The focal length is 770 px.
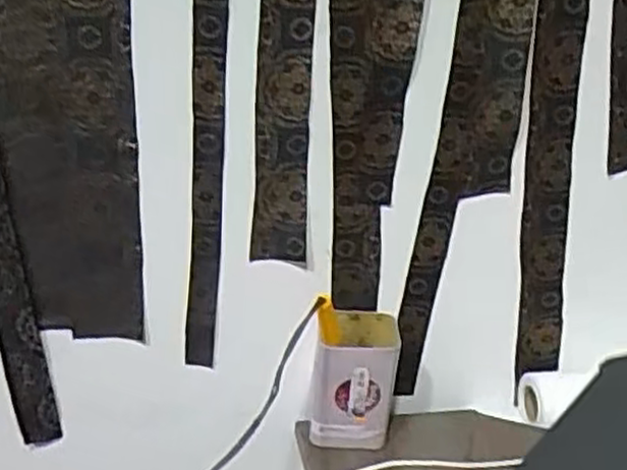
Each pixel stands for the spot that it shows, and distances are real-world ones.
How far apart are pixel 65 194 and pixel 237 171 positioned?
0.477 ft

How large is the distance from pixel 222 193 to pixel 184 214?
48mm

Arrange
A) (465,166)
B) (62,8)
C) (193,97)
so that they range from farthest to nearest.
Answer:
(465,166), (193,97), (62,8)

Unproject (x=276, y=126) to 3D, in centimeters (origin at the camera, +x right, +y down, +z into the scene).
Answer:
(-3.1, -9.0, 63.5)

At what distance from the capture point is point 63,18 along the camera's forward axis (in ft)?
1.851

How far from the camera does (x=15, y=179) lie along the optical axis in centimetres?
63.1

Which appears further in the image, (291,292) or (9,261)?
(291,292)

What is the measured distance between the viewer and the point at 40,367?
27.13 inches

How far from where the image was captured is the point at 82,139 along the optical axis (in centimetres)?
61.0

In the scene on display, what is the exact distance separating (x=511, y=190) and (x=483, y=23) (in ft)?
0.505

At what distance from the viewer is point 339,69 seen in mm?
626

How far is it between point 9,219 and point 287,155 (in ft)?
0.775

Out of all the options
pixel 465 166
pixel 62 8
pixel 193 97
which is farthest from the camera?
pixel 465 166

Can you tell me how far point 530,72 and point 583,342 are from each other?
30.0 centimetres

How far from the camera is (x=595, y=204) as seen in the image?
72.7 cm

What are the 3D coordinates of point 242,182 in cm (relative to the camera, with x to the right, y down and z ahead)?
(-6.0, -4.4, 64.8)

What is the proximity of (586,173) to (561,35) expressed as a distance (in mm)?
134

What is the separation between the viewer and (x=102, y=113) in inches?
23.61

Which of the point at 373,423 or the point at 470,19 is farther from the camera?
the point at 373,423

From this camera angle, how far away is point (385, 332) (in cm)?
73.8

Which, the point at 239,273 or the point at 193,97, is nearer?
the point at 193,97

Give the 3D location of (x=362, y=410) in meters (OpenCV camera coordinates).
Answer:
(0.045, 0.161, 0.705)

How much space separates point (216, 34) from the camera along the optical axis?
59.2 cm
